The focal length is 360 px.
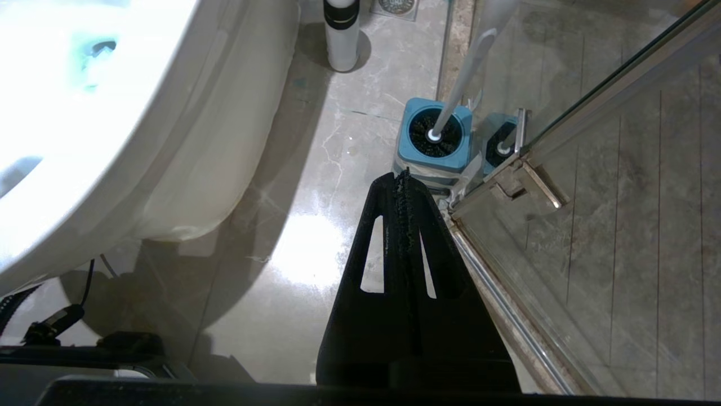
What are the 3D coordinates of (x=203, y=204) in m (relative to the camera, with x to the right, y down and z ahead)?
(-0.236, 0.003, 0.540)

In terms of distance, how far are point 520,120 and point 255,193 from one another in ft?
1.578

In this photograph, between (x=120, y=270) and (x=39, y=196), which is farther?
(x=120, y=270)

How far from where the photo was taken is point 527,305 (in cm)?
56.2

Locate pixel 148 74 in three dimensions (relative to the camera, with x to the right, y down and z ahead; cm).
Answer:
(-16.3, -9.8, 27.6)

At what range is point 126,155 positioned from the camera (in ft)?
0.886

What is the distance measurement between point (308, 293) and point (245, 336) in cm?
12.7

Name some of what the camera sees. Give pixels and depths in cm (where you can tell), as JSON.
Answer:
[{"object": "holder", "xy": [436, 160], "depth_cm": 51.5}, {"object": "black band", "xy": [342, 15]}]

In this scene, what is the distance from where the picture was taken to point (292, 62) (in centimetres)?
74.0

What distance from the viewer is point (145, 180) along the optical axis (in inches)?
12.71

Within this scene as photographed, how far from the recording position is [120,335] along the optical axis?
1.779ft

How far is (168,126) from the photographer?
0.314 metres

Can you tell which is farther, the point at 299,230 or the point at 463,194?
the point at 299,230

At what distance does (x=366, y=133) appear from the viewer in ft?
2.351

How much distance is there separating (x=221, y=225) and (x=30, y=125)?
301 mm

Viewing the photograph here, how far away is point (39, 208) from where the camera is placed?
0.796 ft

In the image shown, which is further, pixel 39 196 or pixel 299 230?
pixel 299 230

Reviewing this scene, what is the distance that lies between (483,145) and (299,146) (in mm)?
362
